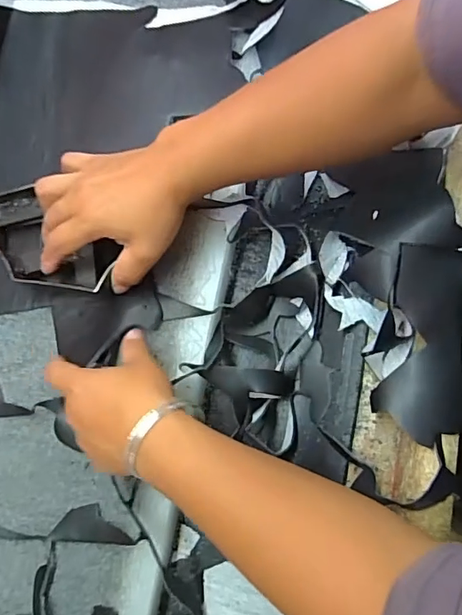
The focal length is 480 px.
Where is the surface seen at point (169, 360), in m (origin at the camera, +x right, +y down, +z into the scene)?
(-0.054, 0.049, 0.443)

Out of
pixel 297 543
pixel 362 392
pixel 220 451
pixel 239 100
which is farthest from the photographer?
pixel 362 392

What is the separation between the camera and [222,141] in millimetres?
389

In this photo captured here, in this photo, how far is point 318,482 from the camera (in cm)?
31.7

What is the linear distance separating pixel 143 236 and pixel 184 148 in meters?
0.077

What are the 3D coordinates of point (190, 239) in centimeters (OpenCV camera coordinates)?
(-3.6, -6.3, 47.2)

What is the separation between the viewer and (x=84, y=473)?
0.434 m

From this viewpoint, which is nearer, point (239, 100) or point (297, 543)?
point (297, 543)

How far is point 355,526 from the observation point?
284 mm

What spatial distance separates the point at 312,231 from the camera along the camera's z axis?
1.605 feet

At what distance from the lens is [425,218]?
39.5 centimetres

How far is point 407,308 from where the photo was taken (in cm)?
39.9

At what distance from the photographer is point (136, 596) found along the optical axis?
39.8cm

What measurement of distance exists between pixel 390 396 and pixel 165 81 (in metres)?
0.379

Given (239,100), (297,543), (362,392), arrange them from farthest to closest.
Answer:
(362,392)
(239,100)
(297,543)

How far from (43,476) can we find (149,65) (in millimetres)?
411

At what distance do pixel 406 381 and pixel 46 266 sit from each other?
0.324m

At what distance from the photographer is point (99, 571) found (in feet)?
1.348

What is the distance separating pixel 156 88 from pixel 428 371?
1.267 ft

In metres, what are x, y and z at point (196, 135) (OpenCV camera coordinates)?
(-0.025, -0.135, 0.396)

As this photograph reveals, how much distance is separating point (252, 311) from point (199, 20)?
0.314 m

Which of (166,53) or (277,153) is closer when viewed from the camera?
(277,153)

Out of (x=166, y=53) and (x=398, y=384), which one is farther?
(x=166, y=53)
